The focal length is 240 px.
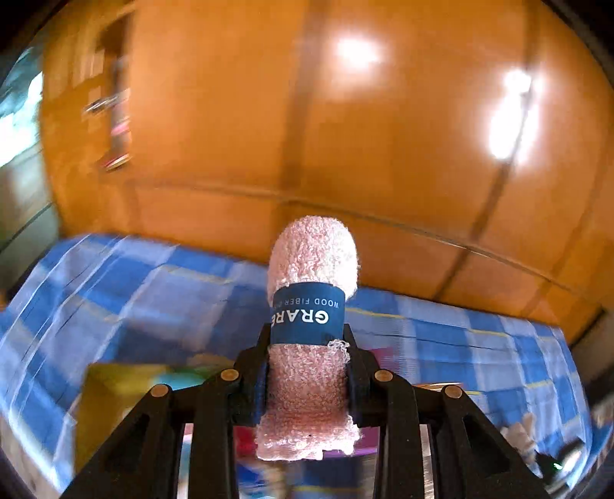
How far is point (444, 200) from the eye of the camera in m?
0.36

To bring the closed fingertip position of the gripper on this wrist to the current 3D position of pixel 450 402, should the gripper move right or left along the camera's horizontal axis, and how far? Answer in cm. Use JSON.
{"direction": "right", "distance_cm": 4.9}

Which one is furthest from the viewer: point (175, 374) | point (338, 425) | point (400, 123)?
point (400, 123)

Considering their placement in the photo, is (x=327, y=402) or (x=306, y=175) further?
(x=306, y=175)

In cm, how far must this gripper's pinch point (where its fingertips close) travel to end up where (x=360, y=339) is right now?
29.3

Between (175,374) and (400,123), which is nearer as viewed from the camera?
(175,374)

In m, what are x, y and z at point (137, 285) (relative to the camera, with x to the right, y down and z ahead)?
(-0.345, 0.036, 0.398)

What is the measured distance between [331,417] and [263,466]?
8.08 inches

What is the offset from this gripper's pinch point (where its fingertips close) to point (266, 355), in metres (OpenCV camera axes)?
(-0.016, 0.002, -0.036)

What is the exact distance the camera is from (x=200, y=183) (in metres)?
0.41

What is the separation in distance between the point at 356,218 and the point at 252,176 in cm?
20.0

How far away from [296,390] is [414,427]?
0.154 feet

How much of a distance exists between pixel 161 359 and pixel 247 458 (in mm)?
204

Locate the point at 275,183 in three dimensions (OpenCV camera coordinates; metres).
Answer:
(-0.051, -0.148, 0.391)

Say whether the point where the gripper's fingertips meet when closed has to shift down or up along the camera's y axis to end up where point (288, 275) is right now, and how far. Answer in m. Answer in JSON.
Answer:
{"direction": "up", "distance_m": 0.031}

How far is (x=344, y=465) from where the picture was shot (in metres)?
0.23

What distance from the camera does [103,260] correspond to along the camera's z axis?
43.1 centimetres

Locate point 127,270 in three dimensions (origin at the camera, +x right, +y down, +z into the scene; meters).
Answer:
(-0.401, 0.005, 0.423)

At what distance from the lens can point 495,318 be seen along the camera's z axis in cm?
48.6

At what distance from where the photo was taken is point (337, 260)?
4.49 inches

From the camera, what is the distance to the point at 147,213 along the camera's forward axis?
0.47 metres

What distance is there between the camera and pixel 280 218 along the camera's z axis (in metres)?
0.43

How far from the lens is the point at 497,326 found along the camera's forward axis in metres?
0.46

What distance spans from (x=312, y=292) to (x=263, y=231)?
0.37 metres

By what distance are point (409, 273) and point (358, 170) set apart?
9.68 inches

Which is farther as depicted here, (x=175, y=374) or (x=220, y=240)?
(x=220, y=240)

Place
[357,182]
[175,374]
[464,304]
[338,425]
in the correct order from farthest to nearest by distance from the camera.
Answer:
[464,304], [357,182], [175,374], [338,425]
